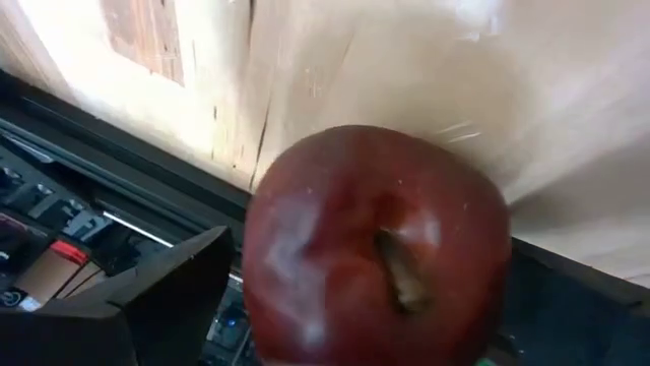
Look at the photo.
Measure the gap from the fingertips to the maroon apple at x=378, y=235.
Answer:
Around 40 mm.
